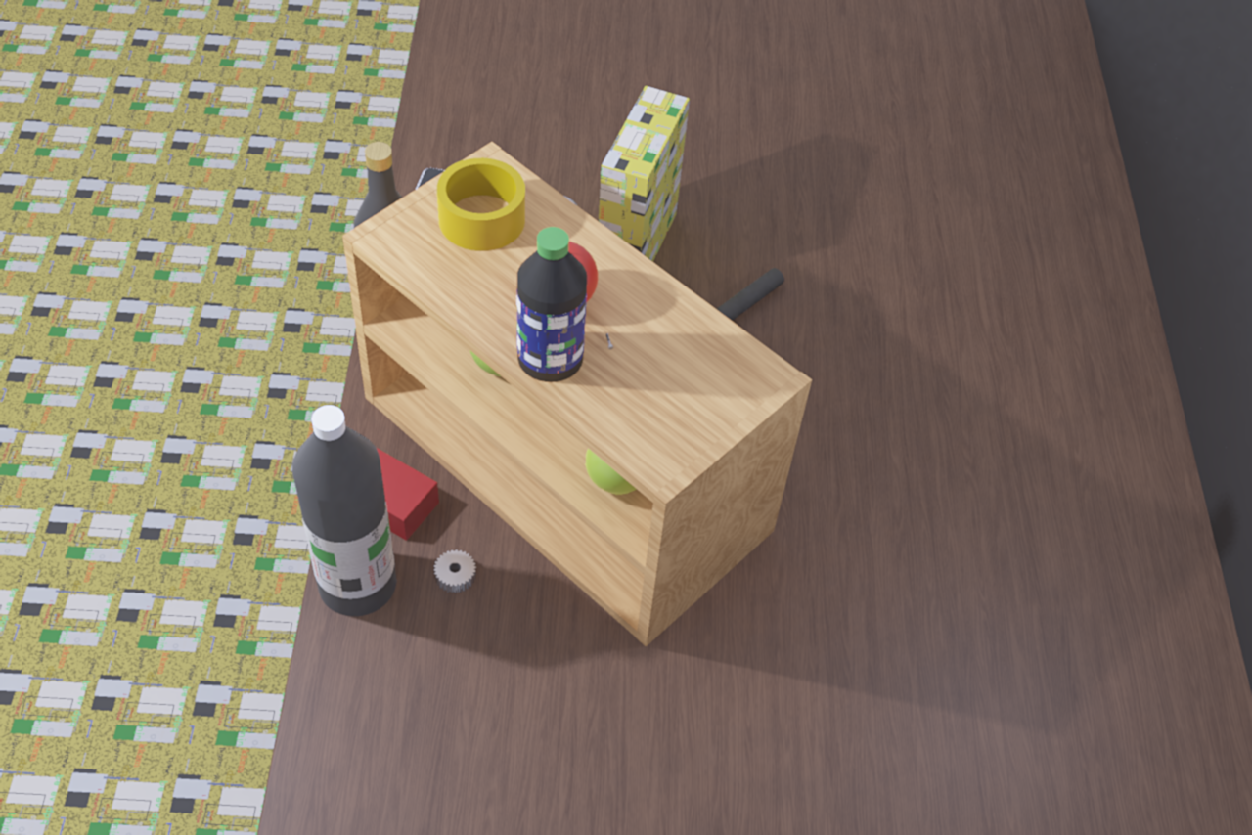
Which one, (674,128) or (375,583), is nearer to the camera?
(375,583)

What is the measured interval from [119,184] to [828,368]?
6.506 feet

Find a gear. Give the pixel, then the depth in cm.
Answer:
[457, 578], 165.2 cm

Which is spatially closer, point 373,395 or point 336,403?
point 373,395

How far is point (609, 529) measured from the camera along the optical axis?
1.544 meters

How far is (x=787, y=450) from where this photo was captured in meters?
1.587

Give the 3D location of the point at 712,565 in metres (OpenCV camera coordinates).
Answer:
(0.097, 0.165, 1.636)

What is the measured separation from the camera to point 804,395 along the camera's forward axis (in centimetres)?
151.7

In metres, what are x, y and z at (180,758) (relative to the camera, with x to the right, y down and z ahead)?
(-0.745, 0.570, 2.450)

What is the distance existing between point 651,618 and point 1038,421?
23.64 inches

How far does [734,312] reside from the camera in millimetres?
1910

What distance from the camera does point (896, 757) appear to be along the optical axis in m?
1.570

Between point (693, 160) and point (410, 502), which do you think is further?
point (693, 160)

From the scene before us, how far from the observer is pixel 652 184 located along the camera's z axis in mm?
1820

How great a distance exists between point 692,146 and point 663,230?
0.202 metres

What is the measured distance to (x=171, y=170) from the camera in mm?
3274

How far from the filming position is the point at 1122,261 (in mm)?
2034

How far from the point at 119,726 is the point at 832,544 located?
4.535 ft
